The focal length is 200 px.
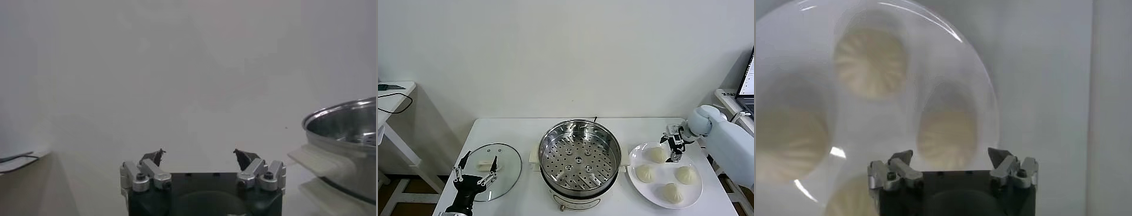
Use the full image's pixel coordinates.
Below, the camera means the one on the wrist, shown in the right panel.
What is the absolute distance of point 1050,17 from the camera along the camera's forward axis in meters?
0.318

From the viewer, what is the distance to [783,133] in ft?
0.743

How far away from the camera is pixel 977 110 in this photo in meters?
0.278

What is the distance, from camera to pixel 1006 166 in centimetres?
16.5

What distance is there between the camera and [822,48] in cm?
23.3

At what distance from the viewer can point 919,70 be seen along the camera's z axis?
0.867ft

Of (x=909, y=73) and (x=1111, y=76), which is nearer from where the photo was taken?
(x=909, y=73)

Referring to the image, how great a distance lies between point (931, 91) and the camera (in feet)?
0.885

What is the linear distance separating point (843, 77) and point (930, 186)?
0.176 meters

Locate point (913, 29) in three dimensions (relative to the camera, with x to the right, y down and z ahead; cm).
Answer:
(-3.8, -9.8, 25.3)

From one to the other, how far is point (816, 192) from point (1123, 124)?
1.635ft

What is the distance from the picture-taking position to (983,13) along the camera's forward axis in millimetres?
292

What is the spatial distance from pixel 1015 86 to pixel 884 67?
0.195 meters

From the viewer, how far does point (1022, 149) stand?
1.030 ft

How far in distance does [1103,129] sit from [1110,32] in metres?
0.167

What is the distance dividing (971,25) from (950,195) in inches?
9.36

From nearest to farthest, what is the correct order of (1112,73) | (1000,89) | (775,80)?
(775,80) → (1000,89) → (1112,73)

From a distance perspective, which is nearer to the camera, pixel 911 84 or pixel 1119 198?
pixel 911 84

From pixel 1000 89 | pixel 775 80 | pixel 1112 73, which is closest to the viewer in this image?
pixel 775 80

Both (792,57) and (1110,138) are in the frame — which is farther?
(1110,138)

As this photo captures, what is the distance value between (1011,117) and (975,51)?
0.118 meters

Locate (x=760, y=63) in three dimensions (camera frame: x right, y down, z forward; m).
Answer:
(-0.194, -0.047, 0.212)

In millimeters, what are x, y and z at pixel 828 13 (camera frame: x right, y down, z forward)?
(-129, -106, 224)
